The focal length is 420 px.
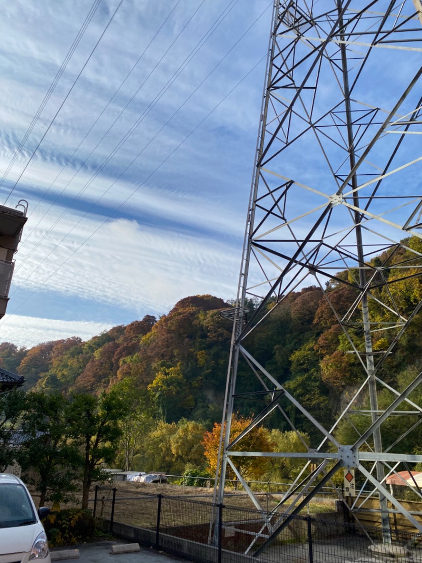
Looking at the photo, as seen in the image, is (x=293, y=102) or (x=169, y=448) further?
(x=169, y=448)

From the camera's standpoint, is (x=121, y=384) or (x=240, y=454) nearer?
(x=240, y=454)

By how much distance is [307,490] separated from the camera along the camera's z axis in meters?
16.0

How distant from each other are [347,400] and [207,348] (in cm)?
1978

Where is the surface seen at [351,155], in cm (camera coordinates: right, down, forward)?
(369, -333, 1096)

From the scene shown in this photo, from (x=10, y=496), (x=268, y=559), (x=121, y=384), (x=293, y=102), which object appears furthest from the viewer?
(x=121, y=384)

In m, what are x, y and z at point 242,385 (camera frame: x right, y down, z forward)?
(3.55, 11.59, 46.22)

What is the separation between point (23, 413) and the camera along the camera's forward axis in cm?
1086

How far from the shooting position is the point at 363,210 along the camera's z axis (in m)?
6.69

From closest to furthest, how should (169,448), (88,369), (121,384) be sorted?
(169,448) → (121,384) → (88,369)

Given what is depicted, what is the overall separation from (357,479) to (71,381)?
53149 millimetres

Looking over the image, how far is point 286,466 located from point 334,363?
10550 millimetres

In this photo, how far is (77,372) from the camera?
6588 cm

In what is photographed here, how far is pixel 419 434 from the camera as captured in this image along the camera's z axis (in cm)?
2472

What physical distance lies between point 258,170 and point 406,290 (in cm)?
2441

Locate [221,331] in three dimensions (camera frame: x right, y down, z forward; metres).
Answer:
(1.25, 6.12, 50.50)

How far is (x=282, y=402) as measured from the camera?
132 feet

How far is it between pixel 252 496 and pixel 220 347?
1627 inches

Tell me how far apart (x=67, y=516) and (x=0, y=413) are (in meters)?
3.09

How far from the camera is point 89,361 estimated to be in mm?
65250

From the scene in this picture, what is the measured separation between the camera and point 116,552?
27.3ft

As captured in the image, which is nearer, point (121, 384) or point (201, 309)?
point (121, 384)

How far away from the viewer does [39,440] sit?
1014 cm
